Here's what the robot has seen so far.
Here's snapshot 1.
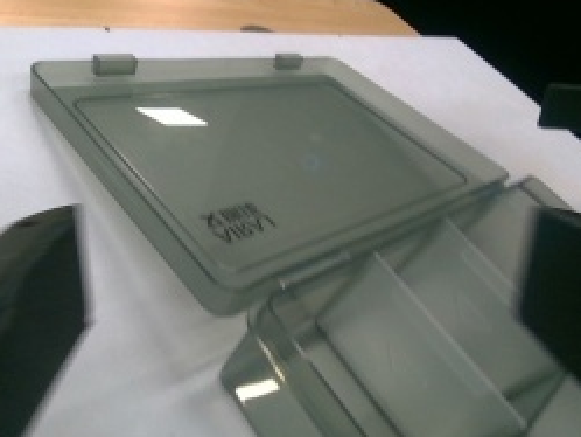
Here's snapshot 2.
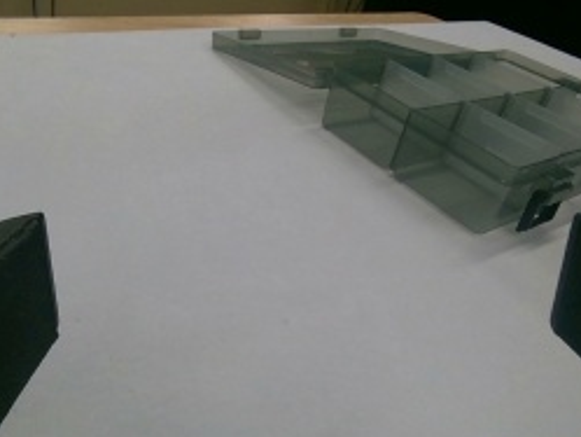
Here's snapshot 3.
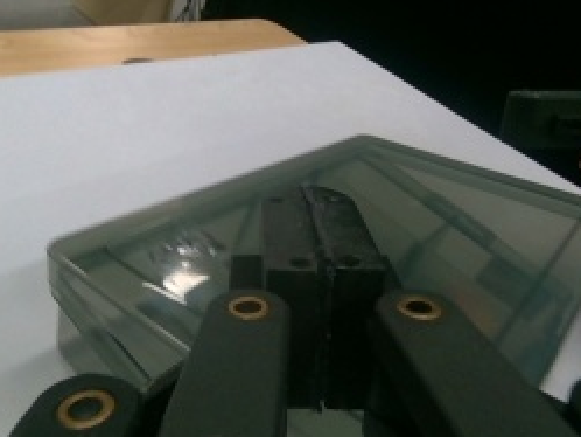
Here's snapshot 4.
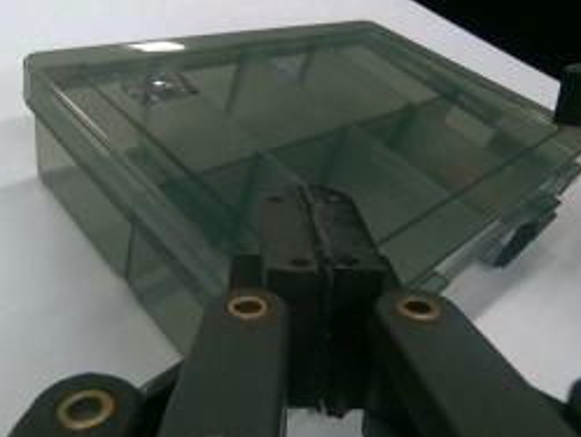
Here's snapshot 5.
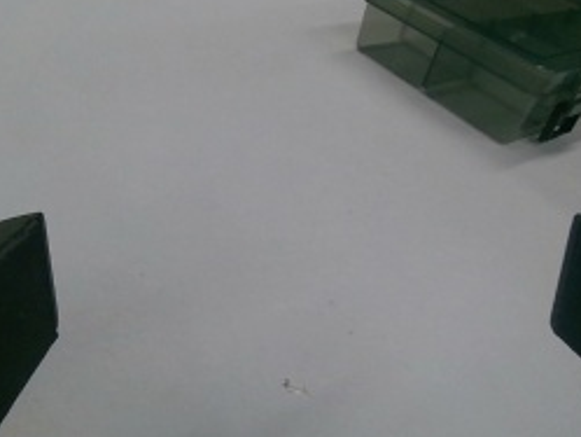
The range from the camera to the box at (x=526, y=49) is 27.7cm.
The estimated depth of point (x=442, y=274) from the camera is 20.4cm.
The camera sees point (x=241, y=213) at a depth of 20.5cm.
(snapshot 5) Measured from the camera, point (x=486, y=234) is 22.9cm away.
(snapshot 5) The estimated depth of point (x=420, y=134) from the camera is 28.3cm.
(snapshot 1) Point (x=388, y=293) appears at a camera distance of 15.9cm.
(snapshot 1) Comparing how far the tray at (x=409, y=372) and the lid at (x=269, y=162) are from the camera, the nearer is the tray.
